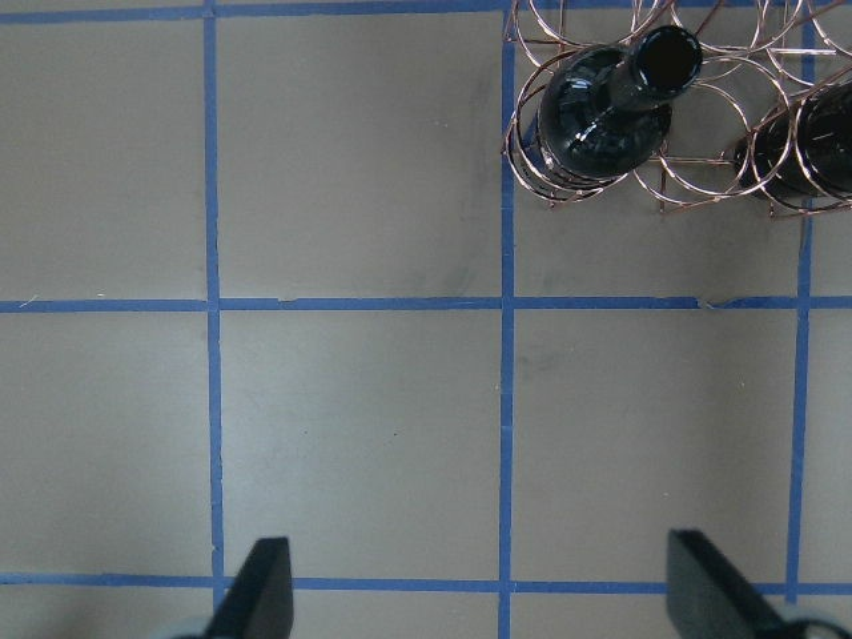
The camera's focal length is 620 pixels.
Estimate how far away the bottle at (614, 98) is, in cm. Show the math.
Actual span ≈ 6.7 cm
Opposite edges: (557, 68), (668, 127)
Span in pixels = √((668 − 557)² + (127 − 68)²) = 126 px
Depth = focal length × actual span / span in pixels = 620 × 6.7 / 126 = 33.0 cm
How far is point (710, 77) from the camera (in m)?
0.49
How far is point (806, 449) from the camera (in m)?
0.50
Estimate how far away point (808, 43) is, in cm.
48.3
